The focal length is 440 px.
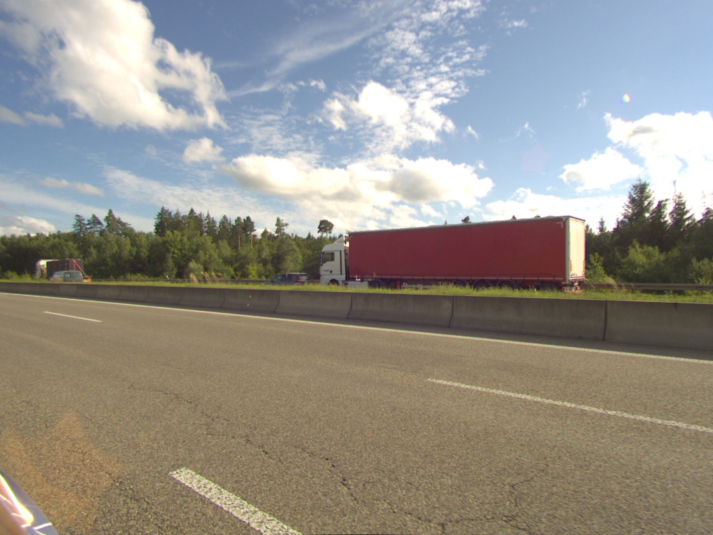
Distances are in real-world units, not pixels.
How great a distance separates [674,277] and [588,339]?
50338mm

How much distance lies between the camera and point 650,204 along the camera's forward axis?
68679 mm

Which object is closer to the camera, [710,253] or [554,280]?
[554,280]

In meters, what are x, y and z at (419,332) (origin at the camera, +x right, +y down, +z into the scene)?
(1.49, 1.49, 10.43)

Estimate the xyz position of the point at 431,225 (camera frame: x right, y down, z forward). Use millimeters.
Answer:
(4234, -2282, 25051)

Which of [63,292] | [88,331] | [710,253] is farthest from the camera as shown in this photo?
[710,253]

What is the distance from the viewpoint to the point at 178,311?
1763 cm

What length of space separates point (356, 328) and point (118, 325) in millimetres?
7126

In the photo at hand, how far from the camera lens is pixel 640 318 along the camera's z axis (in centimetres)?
857

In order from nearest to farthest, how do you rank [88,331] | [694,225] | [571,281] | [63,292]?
[88,331], [571,281], [63,292], [694,225]

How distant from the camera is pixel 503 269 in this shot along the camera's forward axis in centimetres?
2210

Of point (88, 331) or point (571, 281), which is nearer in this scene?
point (88, 331)

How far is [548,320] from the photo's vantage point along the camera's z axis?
9695mm

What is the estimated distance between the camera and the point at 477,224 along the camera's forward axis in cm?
2295

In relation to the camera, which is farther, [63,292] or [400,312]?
[63,292]

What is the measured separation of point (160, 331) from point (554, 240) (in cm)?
1703

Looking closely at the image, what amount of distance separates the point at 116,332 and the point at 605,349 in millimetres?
11062

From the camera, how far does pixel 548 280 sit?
2071cm

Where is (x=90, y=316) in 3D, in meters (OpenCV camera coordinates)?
(-9.52, 1.70, 16.01)

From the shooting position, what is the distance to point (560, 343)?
28.3 ft

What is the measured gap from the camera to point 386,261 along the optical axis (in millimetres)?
26921

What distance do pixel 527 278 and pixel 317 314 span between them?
38.7 feet

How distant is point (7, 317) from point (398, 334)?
1469 cm
